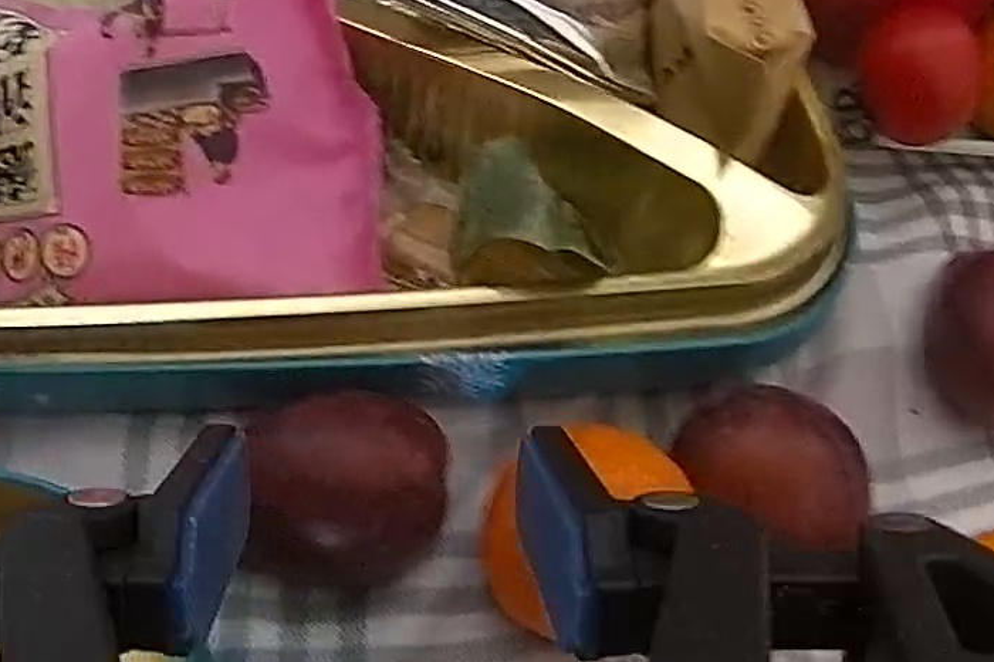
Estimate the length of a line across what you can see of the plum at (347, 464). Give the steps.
Actual size ≈ 3.6 cm
Edge pixels: (347, 391), (347, 593)
Size in pixels = 593 − 391 = 202 px
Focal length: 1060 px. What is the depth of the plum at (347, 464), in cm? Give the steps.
Depth = focal length × actual size ÷ size in pixels = 1060 × 3.6 ÷ 202 = 18.9 cm
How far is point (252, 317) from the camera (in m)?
0.188
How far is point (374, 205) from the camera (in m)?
0.205
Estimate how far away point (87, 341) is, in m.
0.188
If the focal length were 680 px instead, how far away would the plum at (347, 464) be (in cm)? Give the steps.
Depth = focal length × actual size ÷ size in pixels = 680 × 3.6 ÷ 202 = 12.1 cm
